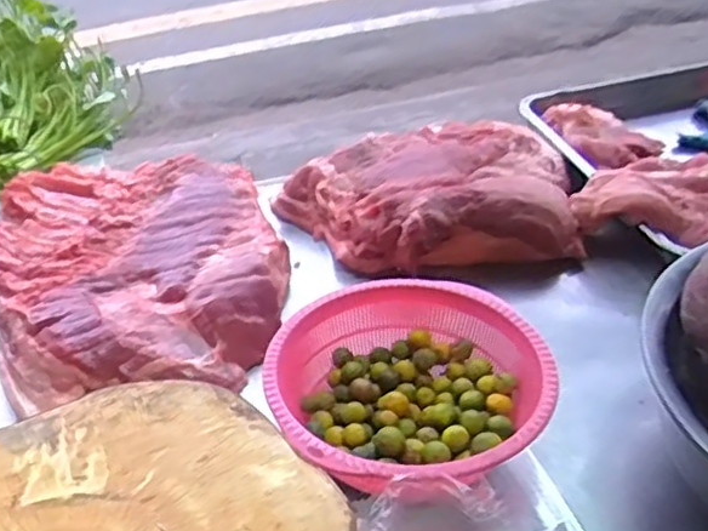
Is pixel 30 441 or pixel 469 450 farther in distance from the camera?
pixel 469 450

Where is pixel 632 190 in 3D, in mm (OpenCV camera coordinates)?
(314, -78, 919)

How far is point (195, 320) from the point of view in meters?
0.725

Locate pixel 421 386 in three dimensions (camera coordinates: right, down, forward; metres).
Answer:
(0.062, 0.116, 0.691)

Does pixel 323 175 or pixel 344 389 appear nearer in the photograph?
pixel 344 389

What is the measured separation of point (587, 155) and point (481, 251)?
9.24 inches

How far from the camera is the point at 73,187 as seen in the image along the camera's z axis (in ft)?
2.874

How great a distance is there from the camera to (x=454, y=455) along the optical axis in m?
0.618

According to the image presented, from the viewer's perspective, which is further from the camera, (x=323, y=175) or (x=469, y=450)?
(x=323, y=175)

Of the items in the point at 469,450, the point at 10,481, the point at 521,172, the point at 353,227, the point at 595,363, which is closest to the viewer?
the point at 10,481

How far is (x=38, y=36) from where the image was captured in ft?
3.544

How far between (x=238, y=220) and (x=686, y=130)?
655mm

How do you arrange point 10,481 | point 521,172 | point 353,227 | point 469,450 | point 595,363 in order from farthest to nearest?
point 521,172 → point 353,227 → point 595,363 → point 469,450 → point 10,481

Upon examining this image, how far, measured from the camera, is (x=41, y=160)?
0.984 m

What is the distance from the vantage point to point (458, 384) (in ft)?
2.235

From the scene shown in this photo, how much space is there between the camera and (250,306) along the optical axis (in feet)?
2.415

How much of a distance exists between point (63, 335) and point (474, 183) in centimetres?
49.5

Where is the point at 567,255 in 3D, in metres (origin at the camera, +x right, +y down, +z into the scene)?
(0.239, -0.005, 0.888)

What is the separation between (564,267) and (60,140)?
71.0 cm

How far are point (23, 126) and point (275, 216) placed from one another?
40.4cm

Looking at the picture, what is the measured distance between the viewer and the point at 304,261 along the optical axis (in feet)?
3.010

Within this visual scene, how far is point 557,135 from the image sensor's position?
3.455 feet

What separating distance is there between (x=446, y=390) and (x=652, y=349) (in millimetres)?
175
